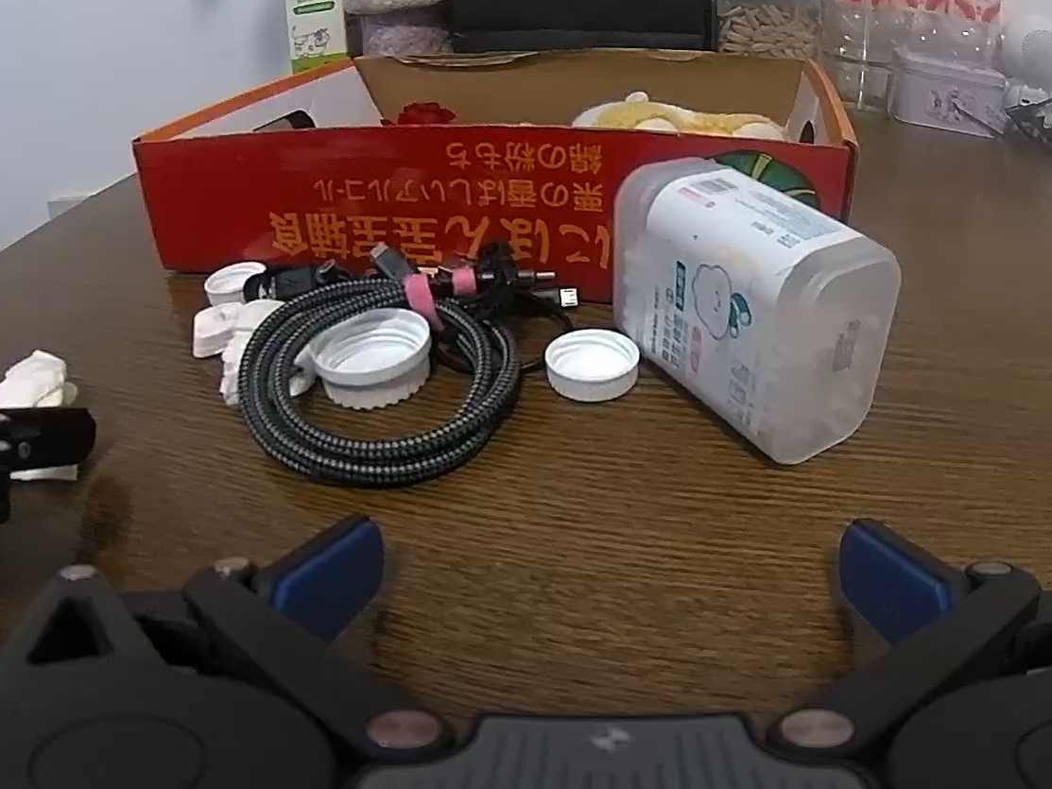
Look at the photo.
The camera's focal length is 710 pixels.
<question>If an object sitting exactly at the photo's centre swapped places with the red cardboard box at (289, 170), which way would the red cardboard box at (289, 170) move, left or right?</question>
<answer>right</answer>
<question>Suppose the planner mirrors the frame horizontally. Which side, left or right, holds the translucent plastic bottle at (762, 302)?</question>
<answer>left</answer>
